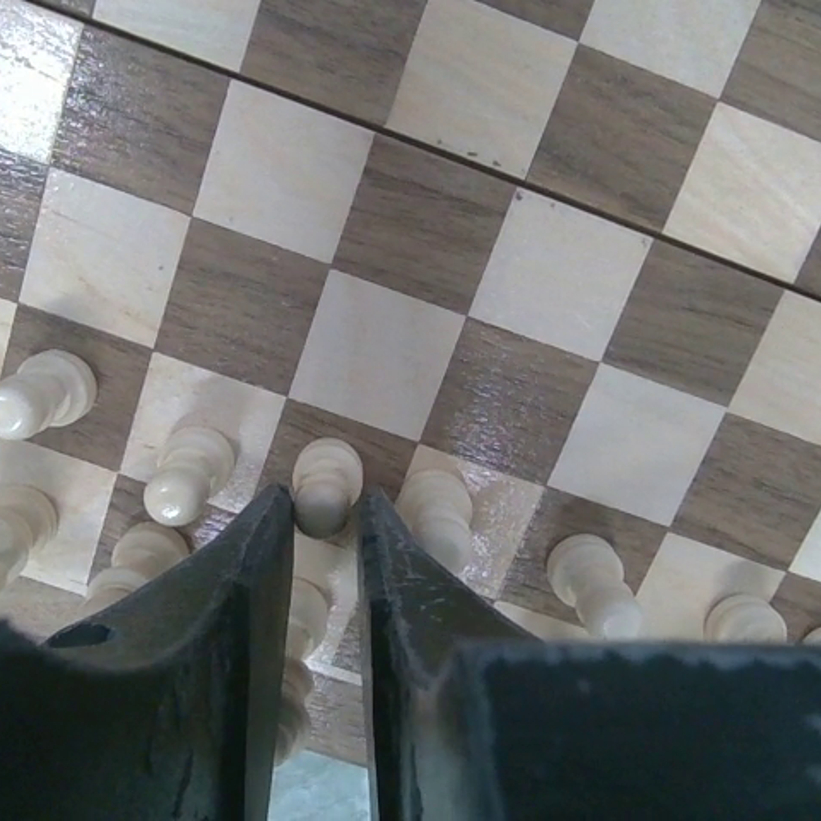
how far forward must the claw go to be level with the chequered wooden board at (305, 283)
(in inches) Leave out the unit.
1.5
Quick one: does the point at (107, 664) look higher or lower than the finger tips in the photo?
lower
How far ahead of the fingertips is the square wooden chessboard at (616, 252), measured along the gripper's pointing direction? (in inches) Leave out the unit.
1.7
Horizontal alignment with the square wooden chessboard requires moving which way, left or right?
right
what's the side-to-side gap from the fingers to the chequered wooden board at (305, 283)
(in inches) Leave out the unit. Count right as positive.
-0.2
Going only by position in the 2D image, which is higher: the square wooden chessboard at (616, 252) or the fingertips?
the square wooden chessboard at (616, 252)
